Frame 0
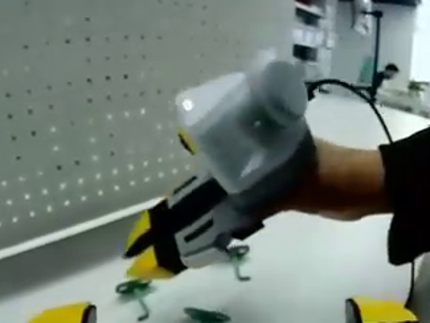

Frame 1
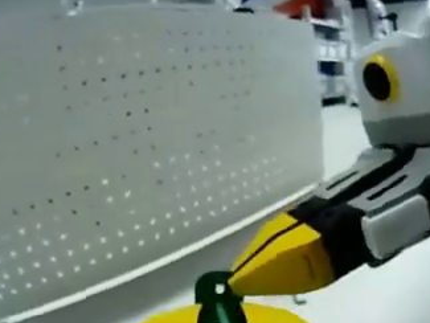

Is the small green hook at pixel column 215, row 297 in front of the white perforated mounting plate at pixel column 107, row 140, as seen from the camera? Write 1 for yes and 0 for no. 1
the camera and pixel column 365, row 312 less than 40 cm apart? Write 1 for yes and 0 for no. 1
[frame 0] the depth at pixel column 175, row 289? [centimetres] 28.1 cm
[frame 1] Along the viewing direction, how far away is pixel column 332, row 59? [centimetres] 373.0 cm
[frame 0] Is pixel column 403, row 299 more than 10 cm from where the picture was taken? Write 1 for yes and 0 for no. 1
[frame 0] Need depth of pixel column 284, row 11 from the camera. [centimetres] 50.2 cm
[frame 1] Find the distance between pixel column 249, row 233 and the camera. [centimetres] 46.8 cm
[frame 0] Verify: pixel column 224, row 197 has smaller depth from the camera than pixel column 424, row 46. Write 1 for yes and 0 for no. 1
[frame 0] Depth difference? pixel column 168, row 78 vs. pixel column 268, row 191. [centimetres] 21.6 cm
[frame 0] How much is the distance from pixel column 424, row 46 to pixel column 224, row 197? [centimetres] 570.5 cm
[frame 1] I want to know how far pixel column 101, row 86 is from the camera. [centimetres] 32.5 cm
